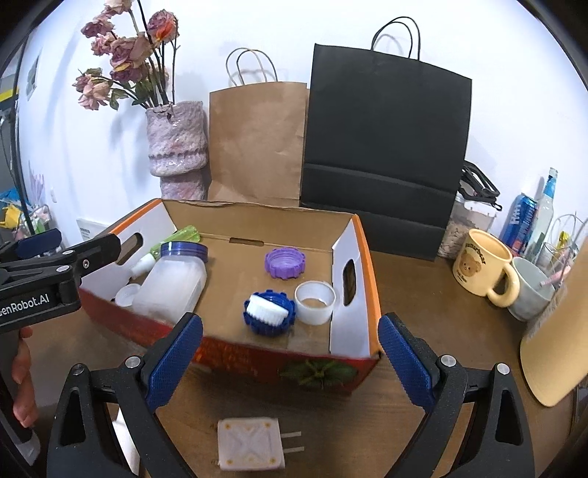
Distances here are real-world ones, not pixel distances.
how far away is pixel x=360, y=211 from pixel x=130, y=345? 0.36 meters
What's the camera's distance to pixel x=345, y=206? 0.34 meters
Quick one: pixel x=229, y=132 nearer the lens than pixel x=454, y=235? no
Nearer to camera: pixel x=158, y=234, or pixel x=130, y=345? pixel x=130, y=345
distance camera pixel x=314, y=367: 0.14 meters
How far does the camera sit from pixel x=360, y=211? 0.34 meters
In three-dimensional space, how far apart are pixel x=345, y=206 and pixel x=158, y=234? 0.30 meters
